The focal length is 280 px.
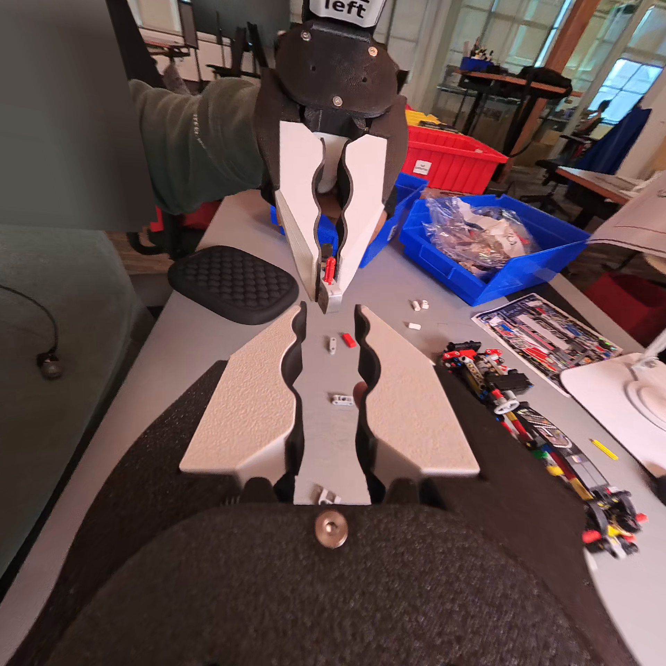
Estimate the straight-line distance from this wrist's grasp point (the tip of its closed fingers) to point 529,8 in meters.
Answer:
7.727

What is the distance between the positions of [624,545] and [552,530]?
0.986ft

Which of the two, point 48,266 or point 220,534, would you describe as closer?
point 220,534

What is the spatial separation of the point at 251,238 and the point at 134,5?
677.0 centimetres

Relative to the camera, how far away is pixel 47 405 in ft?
0.689

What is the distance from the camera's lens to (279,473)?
7.4 centimetres

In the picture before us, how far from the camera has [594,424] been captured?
13.36 inches

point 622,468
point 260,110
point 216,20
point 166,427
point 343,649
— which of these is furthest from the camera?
point 216,20

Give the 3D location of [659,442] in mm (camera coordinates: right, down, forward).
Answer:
(386, 130, 330)

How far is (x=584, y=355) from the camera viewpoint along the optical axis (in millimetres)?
430

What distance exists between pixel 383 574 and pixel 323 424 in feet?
0.819

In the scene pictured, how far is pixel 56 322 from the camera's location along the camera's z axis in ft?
0.748

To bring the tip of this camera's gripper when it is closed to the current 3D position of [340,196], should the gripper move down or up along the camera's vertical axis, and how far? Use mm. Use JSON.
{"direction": "up", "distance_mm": 78}

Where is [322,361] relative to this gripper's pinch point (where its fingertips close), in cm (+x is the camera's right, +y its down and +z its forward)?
(-1.3, 5.0, 19.2)

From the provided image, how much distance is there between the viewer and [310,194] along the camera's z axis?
15.7 cm

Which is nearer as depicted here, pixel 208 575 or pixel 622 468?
pixel 208 575

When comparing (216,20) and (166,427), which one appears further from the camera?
(216,20)

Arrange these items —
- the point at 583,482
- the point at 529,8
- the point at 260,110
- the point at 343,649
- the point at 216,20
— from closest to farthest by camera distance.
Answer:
1. the point at 343,649
2. the point at 260,110
3. the point at 583,482
4. the point at 216,20
5. the point at 529,8

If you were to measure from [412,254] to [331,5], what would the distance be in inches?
16.95

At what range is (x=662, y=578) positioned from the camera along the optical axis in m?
0.235

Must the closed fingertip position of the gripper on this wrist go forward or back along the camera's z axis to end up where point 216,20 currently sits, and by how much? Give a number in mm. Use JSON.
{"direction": "forward", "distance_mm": 3471}

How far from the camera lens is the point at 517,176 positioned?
412.3 centimetres

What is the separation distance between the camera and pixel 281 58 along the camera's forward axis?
15.7 centimetres

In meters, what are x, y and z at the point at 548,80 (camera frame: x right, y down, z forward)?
(1.876, -2.190, 2.428)

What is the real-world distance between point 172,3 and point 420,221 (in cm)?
664.5

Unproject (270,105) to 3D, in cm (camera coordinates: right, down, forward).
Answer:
(-3.6, -12.9, 15.8)

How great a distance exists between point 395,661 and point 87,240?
0.355 meters
